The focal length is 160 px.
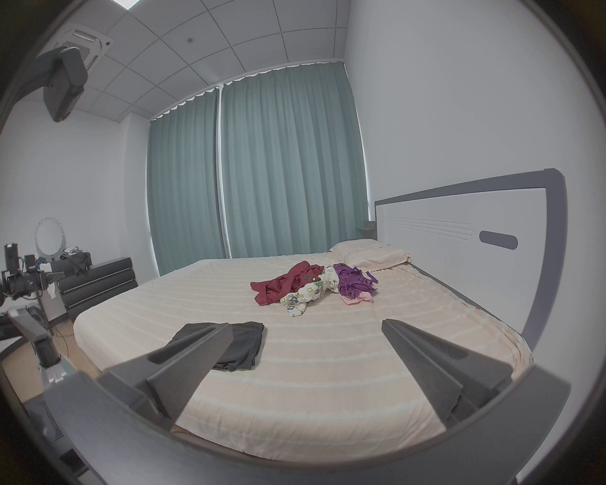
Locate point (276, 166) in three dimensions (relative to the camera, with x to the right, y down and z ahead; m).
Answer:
(-0.306, -0.902, 1.817)

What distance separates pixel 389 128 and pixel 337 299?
1.226 metres

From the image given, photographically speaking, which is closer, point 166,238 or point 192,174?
point 192,174

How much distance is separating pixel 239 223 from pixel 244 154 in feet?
2.866

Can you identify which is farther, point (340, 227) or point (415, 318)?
point (340, 227)

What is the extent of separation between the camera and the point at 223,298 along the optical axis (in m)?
0.784

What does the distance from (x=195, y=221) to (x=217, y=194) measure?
0.524m

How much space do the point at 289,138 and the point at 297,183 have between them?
0.570 m

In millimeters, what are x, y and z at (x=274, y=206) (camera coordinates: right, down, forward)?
(-338, -434, 1906)

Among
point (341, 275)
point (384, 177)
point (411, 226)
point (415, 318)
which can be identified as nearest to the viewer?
point (415, 318)

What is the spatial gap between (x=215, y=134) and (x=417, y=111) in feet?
7.459

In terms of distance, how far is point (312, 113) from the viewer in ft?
5.474

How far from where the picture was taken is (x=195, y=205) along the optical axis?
1988 mm

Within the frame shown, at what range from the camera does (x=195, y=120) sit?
5.844 ft

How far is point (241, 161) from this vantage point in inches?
72.36

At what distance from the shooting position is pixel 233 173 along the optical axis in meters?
1.872

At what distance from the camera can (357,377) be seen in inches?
11.95

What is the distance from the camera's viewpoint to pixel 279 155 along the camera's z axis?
1.792 metres

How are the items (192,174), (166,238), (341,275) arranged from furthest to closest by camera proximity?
(166,238)
(192,174)
(341,275)

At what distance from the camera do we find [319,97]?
1621 millimetres

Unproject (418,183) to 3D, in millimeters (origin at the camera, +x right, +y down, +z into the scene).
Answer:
(656, -336, 777)

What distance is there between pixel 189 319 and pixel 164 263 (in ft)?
8.019

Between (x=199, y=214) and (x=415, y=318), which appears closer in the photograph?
(x=415, y=318)
